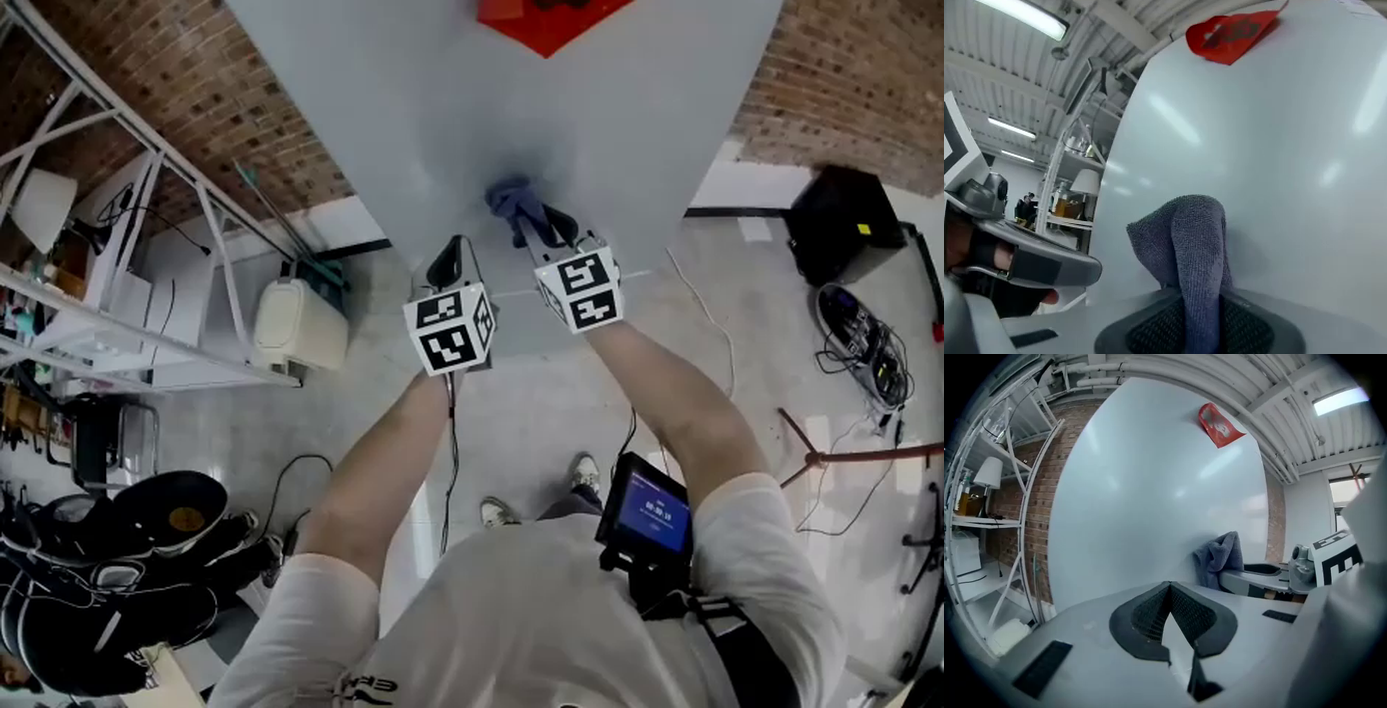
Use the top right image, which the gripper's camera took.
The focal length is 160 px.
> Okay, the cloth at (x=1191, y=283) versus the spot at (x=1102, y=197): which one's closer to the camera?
The cloth at (x=1191, y=283) is in front.
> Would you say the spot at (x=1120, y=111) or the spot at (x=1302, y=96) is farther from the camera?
The spot at (x=1120, y=111) is further away.
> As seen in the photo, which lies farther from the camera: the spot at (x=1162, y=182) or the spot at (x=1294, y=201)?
The spot at (x=1162, y=182) is further.
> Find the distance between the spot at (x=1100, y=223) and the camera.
Depth: 27 centimetres.
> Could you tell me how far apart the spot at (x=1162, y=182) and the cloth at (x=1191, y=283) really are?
Somewhere around 12 centimetres.
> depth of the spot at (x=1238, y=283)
9 centimetres.
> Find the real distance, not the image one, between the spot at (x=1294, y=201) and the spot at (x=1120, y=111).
About 140 centimetres apart.
